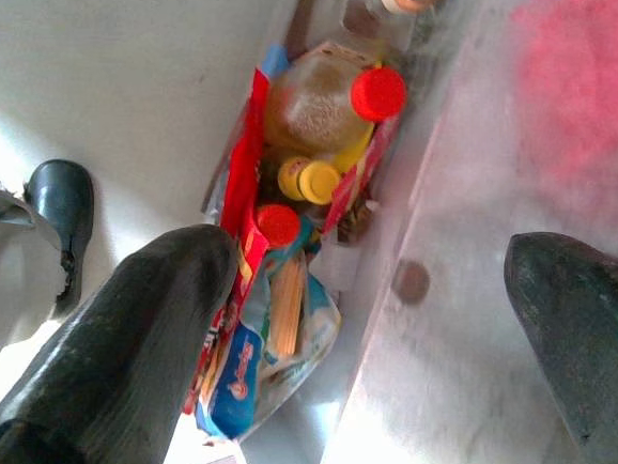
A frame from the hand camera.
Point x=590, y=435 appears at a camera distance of 7 centimetres.
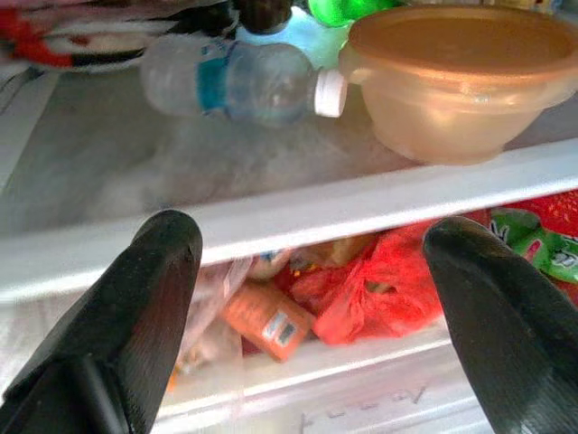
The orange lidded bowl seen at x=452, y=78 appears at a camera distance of 16 centimetres.
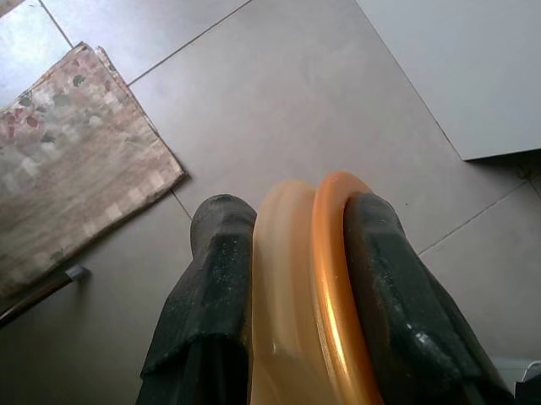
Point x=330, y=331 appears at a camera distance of 6 centimetres.
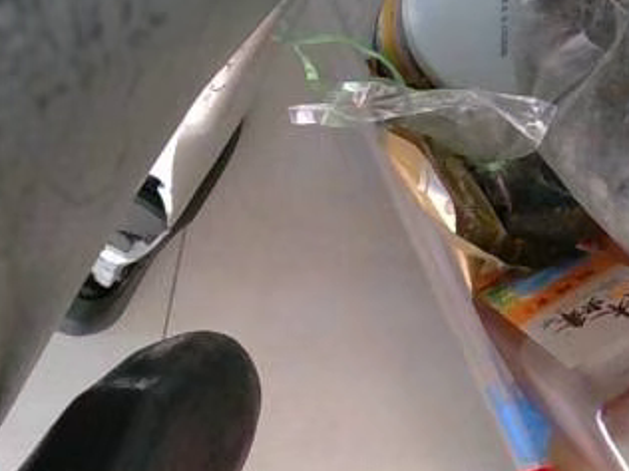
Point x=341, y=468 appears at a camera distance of 60 centimetres.
